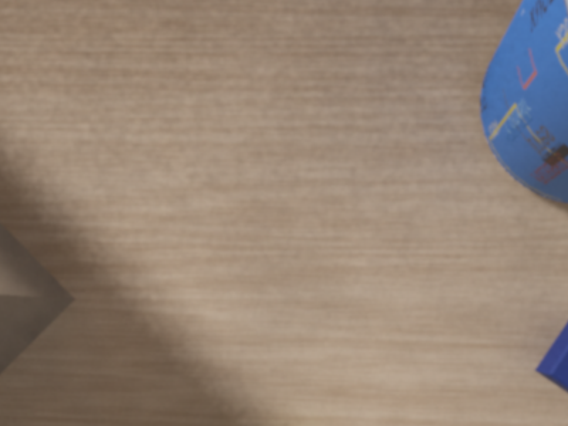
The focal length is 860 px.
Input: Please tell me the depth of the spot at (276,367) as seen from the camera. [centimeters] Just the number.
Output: 28.6
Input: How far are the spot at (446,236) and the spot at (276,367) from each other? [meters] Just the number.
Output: 0.072
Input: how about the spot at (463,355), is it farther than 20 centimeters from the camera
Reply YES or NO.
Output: YES
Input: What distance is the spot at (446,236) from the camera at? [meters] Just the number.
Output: 0.286
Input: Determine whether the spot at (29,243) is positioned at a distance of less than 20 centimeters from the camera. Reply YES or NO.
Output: NO
